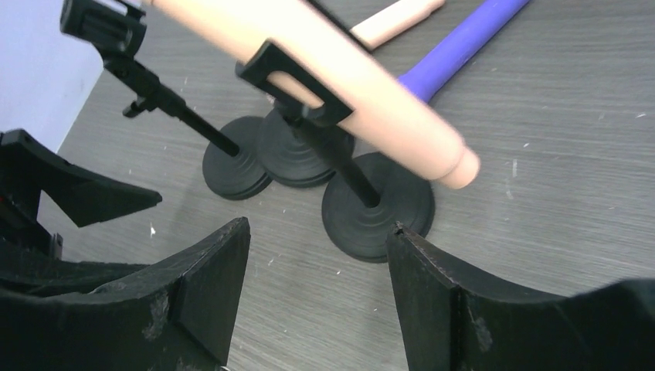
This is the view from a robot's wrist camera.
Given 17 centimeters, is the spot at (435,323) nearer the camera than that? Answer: yes
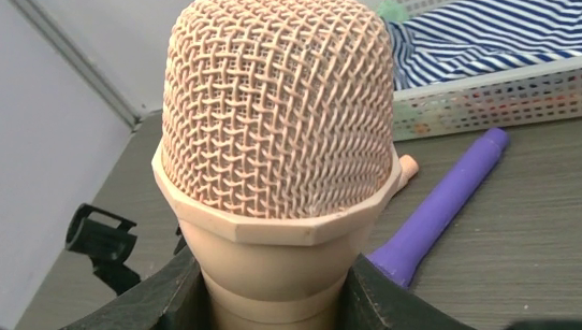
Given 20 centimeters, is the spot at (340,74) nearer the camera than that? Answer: yes
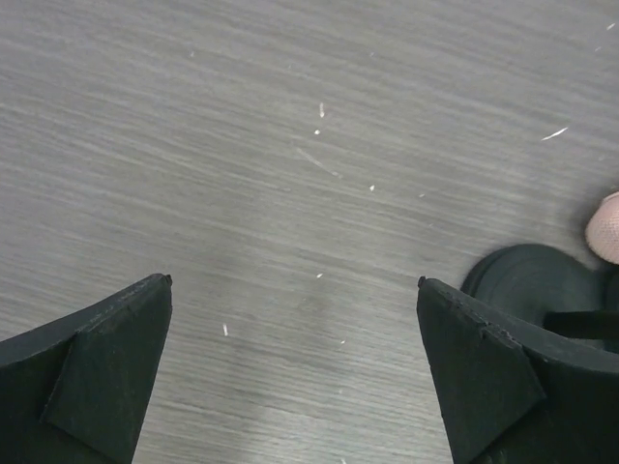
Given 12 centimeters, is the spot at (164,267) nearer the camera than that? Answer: no
